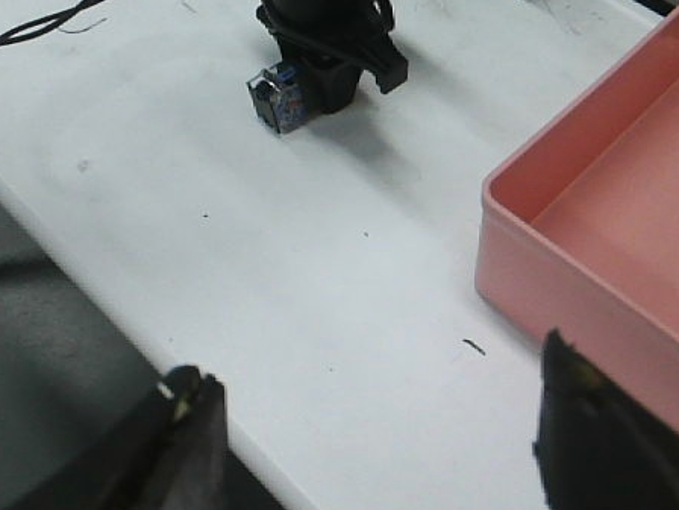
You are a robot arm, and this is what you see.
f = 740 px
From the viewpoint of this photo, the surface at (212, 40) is 58cm away.
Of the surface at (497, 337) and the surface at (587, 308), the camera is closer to the surface at (587, 308).
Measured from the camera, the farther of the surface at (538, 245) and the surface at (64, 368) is the surface at (64, 368).
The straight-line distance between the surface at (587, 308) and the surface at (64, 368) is 106cm.
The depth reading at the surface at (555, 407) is 11cm.
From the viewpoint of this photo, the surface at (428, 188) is 51cm away.
